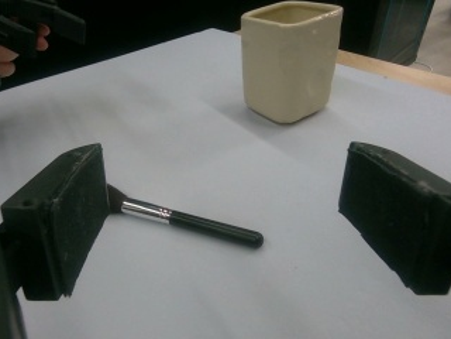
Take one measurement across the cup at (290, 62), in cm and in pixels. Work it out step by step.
Real size ≈ 9.6 cm
Endpoints: (243, 57), (334, 67)
Size in pixels = √((334 − 243)² + (67 − 57)²) = 92 px
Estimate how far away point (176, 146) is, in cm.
33.8
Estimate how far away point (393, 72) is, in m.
0.465
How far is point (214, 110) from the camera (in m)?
0.391
